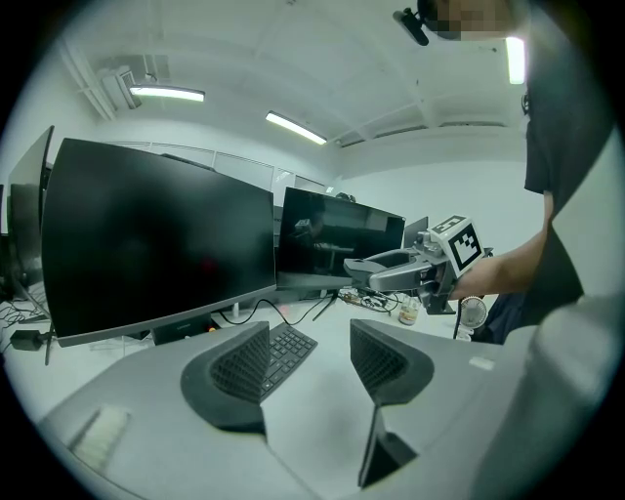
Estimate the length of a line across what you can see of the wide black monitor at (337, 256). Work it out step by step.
Actual size ≈ 36.0 cm
Edges: (334, 288), (345, 200)
Apparent size = √((345 − 334)² + (288 − 200)²) = 89 px
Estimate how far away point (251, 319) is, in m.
0.463
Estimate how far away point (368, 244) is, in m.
0.627
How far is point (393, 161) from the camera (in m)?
2.632
